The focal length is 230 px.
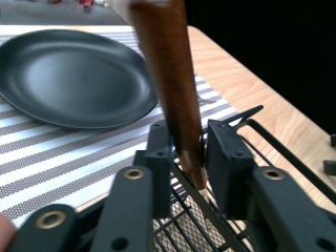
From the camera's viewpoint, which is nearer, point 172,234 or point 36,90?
point 172,234

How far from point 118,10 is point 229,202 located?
2.373 metres

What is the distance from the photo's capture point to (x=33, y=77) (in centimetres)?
28.8

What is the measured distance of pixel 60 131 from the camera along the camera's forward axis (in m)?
0.256

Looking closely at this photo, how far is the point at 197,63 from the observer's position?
19.12 inches

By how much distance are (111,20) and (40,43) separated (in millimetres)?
1867

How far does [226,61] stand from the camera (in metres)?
0.543

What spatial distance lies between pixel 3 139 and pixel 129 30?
0.349 meters

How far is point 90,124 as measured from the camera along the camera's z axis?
0.862 ft

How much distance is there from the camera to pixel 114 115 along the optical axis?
29.1 centimetres

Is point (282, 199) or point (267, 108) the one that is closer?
point (282, 199)

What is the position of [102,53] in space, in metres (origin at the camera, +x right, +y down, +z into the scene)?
(-0.106, -0.118, 0.365)

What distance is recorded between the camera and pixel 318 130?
1.509 feet

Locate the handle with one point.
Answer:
[169, 88]

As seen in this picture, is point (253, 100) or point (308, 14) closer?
point (253, 100)

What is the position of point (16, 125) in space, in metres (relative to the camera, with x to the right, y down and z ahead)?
(-0.164, -0.001, 0.243)

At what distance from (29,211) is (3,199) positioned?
2.4 cm

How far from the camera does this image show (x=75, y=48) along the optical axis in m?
0.352
